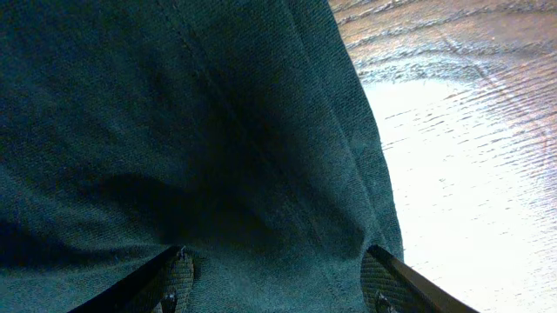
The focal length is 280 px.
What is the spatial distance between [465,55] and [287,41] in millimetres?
51

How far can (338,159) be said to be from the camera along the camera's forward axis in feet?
0.278

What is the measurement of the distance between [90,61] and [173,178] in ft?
0.119

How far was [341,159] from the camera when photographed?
0.278 feet

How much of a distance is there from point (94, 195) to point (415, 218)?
0.106m

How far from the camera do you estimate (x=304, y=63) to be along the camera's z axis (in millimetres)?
72

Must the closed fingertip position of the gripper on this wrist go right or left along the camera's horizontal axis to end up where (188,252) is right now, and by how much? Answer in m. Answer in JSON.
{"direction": "left", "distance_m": 0.029}

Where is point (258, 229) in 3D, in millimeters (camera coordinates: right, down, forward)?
(-6, 24, 92)

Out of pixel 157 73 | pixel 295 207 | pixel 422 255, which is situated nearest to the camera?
pixel 157 73

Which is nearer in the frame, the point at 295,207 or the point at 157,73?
the point at 157,73

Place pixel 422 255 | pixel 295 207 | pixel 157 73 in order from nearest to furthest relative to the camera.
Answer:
pixel 157 73, pixel 295 207, pixel 422 255

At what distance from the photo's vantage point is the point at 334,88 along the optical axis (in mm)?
76

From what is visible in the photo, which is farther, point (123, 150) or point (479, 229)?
point (479, 229)

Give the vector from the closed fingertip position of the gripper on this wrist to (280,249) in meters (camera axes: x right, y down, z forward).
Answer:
(0.002, -0.003, 0.001)

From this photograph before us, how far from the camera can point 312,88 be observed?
0.075 meters

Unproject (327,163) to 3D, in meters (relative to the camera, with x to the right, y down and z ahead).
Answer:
(0.015, 0.003, 0.084)

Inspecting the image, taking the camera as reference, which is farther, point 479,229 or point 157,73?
point 479,229

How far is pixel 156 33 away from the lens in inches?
2.58

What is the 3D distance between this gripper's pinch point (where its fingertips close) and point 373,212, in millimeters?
37

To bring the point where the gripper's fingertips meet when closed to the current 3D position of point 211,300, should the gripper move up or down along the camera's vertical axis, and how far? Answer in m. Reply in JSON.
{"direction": "down", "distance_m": 0.021}

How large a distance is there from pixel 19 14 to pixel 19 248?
68 millimetres

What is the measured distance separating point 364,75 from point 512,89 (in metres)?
0.047

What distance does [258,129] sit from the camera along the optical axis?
0.259 ft

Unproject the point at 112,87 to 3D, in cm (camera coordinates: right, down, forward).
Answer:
(-4.1, -1.7, 7.0)

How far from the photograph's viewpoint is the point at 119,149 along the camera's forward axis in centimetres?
7.7

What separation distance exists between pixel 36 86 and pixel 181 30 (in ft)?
0.125

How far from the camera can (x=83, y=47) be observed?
65mm
